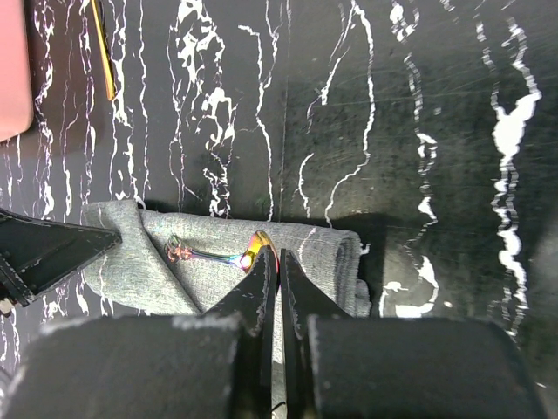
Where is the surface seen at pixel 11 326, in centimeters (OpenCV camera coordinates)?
(-42.0, 17.6, 52.3)

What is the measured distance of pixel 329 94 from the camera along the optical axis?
8.10 inches

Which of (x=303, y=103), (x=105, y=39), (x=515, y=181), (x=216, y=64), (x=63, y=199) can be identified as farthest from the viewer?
(x=63, y=199)

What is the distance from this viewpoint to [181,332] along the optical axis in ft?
0.118

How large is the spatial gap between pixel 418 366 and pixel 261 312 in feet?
0.204

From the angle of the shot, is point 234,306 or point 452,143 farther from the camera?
point 452,143

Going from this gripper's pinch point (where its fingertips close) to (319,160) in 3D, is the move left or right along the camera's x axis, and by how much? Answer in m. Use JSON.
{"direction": "right", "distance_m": 0.025}

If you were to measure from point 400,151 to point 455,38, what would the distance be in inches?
2.34

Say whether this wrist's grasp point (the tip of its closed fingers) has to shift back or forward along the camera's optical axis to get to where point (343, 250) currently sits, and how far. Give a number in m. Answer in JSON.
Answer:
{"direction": "forward", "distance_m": 0.033}

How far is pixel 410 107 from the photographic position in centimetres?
18.0

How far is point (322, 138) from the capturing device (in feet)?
0.689

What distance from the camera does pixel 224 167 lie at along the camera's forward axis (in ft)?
0.839

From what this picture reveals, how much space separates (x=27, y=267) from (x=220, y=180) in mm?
156

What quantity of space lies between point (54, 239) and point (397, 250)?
0.253m

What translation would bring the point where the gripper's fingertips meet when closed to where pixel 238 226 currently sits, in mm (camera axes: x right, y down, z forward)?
(-27, -11, 76)

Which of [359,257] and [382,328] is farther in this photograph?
[359,257]

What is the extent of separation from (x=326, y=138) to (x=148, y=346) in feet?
0.622

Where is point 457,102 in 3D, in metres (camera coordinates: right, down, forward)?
(0.087, -0.055, 0.168)

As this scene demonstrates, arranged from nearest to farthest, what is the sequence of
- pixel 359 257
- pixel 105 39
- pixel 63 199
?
pixel 359 257 < pixel 105 39 < pixel 63 199

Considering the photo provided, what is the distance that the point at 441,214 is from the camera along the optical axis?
0.175m

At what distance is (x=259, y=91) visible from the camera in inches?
9.22

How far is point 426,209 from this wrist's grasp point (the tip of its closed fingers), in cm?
8.6

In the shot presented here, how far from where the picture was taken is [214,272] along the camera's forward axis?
0.238 m

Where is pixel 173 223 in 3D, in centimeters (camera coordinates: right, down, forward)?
(-8.3, 0.7, 25.8)

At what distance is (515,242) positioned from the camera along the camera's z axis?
0.157 metres

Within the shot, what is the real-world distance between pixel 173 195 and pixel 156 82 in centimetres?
10.0

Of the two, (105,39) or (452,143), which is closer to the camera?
(452,143)
